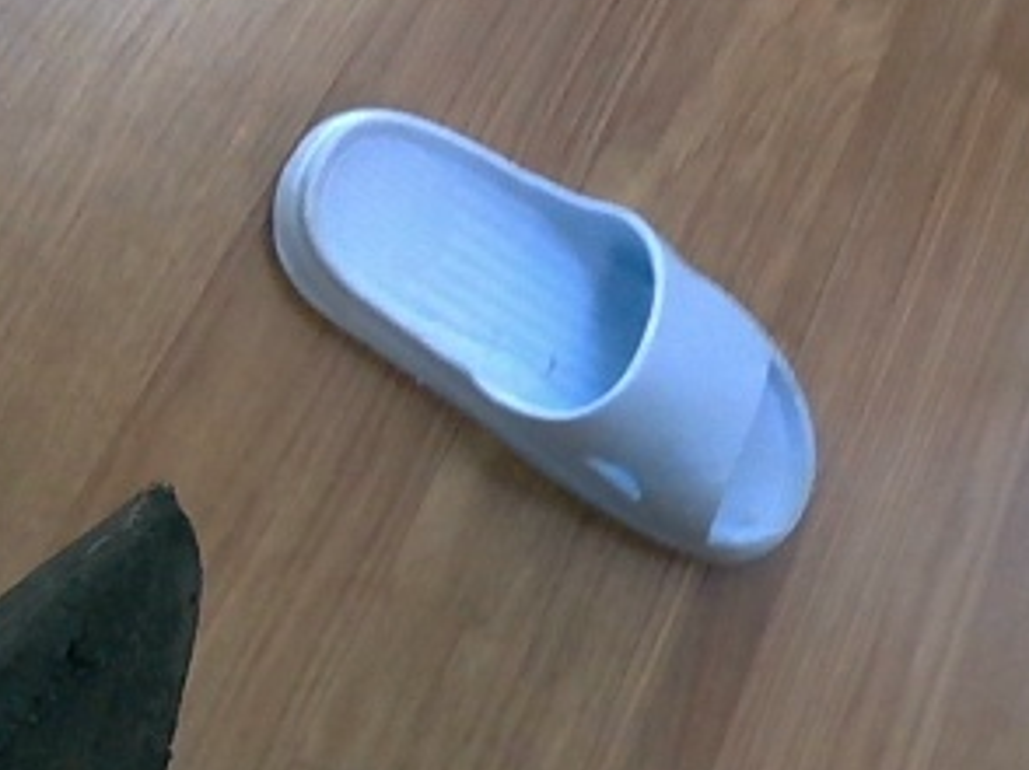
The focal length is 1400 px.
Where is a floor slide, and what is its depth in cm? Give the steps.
Pixel: (544, 330)
Edge pixels: (301, 138), (808, 501)
Span in pixels = √((808 − 301)² + (501 − 138)²) = 624 px
Real span ≈ 24.4 cm
Distance from the camera = focal length × real span / span in pixels = 1400 × 24.4 / 624 = 54.7 cm
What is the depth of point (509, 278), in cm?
53.3
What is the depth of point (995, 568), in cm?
64.6
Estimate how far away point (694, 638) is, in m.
0.565
